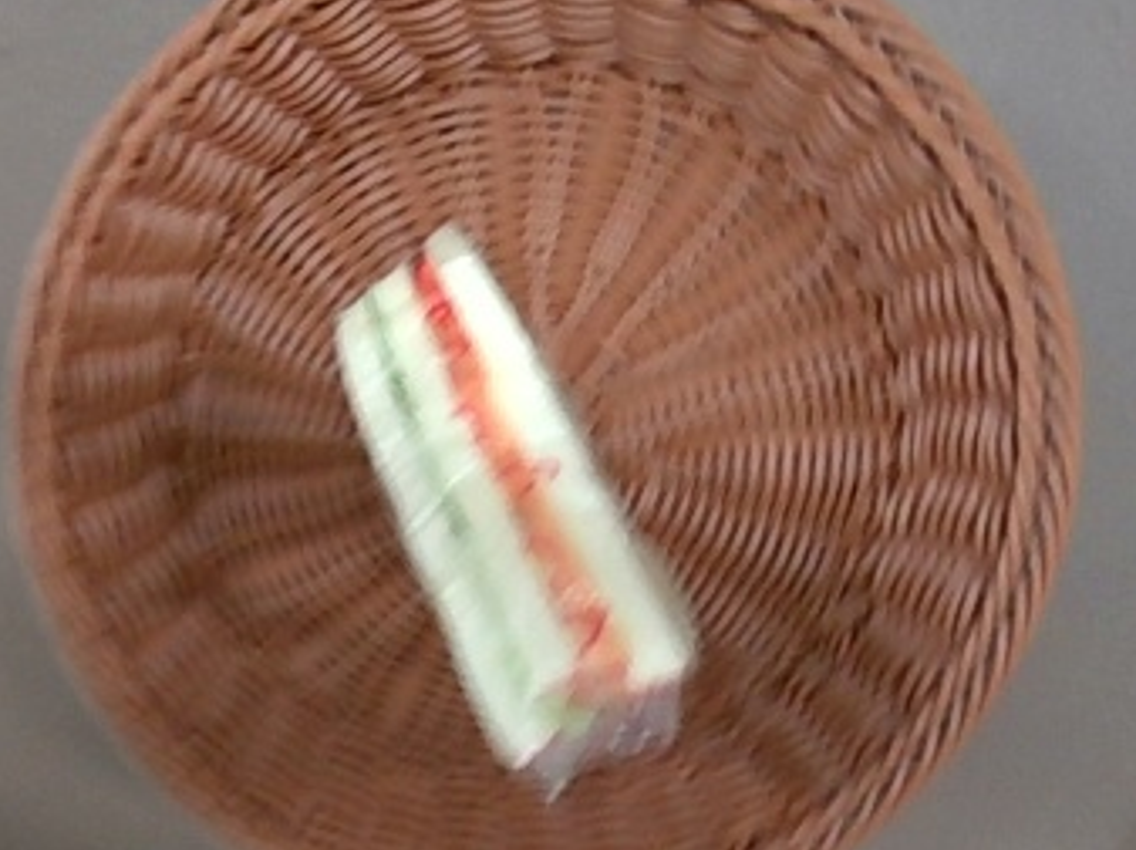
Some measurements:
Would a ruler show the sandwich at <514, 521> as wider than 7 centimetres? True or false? false
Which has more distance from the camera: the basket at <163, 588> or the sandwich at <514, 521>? That would be the basket.
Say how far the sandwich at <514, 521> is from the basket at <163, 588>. About 143 millimetres, straight-line.
